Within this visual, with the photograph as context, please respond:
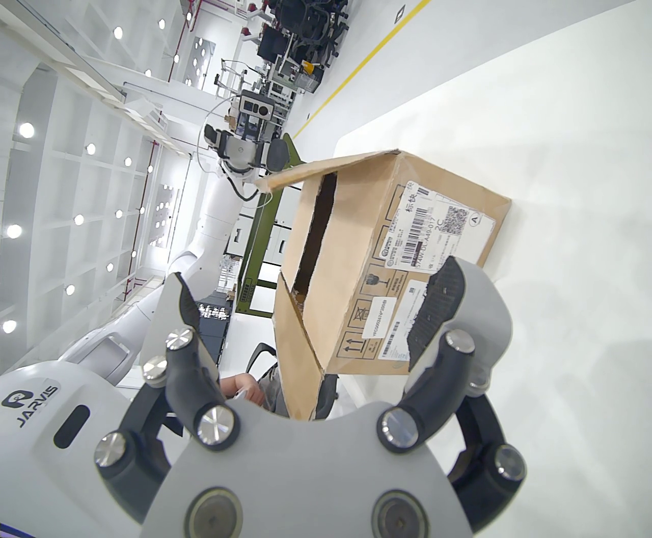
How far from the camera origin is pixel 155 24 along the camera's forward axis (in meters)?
4.766

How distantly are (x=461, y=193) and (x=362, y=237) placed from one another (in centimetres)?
11.1

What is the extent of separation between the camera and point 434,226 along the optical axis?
0.241m

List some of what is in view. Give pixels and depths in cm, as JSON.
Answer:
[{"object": "box", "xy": [432, 203], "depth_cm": 23.1}]

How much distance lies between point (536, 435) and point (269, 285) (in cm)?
119.4

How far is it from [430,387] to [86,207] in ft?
21.770

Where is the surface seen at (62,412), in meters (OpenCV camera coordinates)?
(-0.342, 0.209, 0.297)

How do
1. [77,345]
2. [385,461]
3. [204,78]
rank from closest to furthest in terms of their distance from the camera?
[385,461] → [77,345] → [204,78]

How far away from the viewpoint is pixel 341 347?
258 mm

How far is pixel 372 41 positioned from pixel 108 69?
4748 millimetres

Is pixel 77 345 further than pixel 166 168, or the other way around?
pixel 166 168

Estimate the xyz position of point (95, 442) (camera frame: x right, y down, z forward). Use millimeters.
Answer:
(-303, 255, 306)

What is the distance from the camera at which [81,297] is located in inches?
195.89

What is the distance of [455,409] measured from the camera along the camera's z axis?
0.062 meters

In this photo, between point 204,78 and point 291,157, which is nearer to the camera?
point 291,157

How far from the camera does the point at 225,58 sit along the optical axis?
18.806 feet

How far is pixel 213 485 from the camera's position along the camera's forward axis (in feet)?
0.152

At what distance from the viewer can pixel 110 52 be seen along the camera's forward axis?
402.6 centimetres
